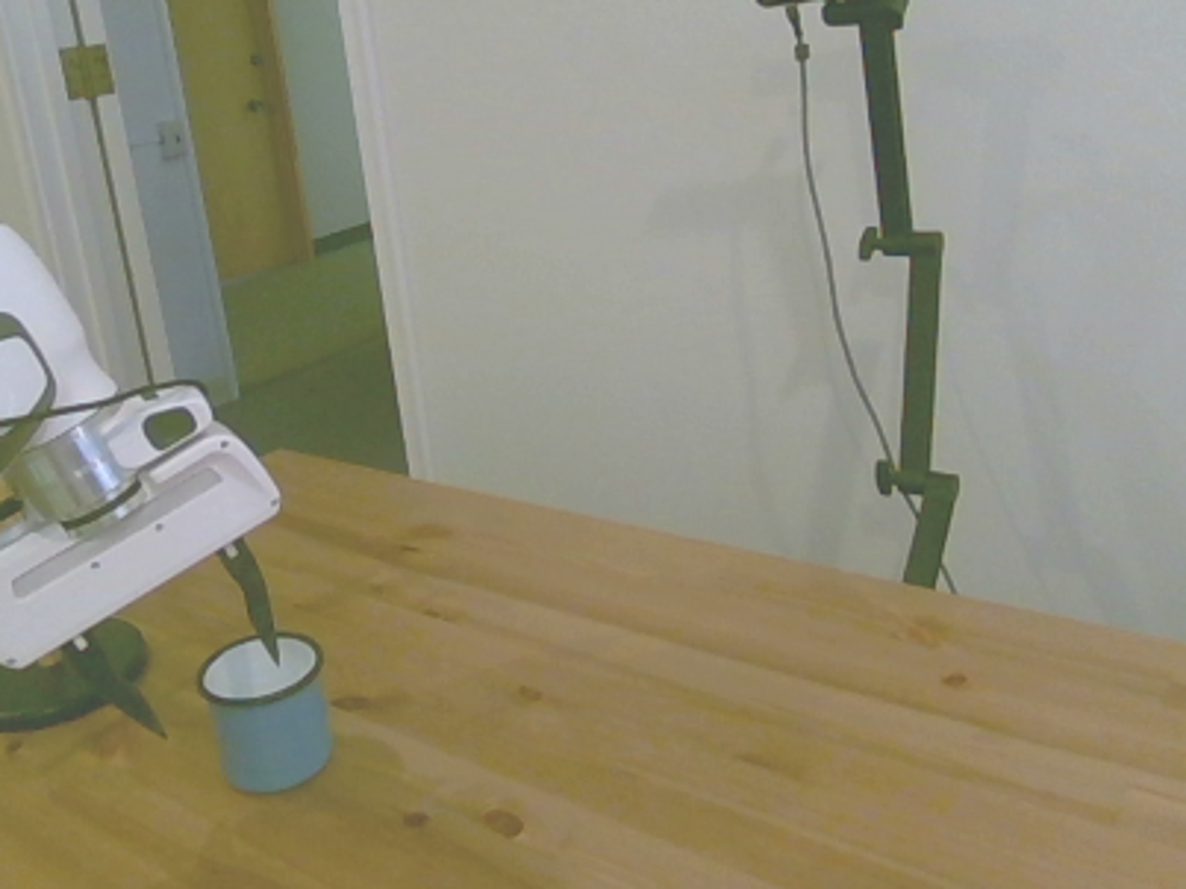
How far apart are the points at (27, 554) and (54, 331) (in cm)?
14.1
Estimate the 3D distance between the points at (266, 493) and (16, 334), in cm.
19.9
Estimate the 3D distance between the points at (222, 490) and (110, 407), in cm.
9.3
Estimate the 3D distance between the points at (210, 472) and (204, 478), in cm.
0.5
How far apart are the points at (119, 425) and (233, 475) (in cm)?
8.5
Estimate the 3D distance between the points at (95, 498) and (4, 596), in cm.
8.5
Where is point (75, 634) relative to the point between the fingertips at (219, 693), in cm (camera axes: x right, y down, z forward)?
-8.0, -5.4, -5.2
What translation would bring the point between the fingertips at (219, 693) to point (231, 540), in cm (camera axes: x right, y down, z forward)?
1.2, -10.7, -2.0
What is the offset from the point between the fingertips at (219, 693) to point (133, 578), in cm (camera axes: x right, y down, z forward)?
-4.4, -8.8, -4.9
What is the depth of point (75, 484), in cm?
68.7
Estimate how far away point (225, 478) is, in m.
0.748
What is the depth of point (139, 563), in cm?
73.3
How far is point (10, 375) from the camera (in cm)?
62.4
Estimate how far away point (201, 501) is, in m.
0.744
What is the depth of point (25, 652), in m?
0.713
